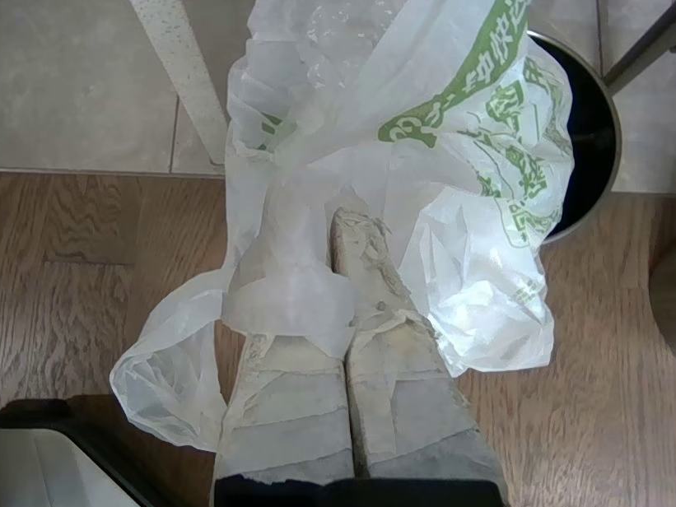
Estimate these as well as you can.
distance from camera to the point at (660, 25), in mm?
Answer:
Close to 654 mm.
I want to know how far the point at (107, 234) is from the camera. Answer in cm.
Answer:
It's roughly 72.0 cm from the lens.
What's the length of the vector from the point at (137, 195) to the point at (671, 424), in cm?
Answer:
Approximately 78.0 cm.
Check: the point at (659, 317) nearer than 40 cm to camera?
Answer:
no
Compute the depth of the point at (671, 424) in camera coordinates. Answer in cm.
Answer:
Looks like 73.9 cm.
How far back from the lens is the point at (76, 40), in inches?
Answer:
That's 30.5 in.
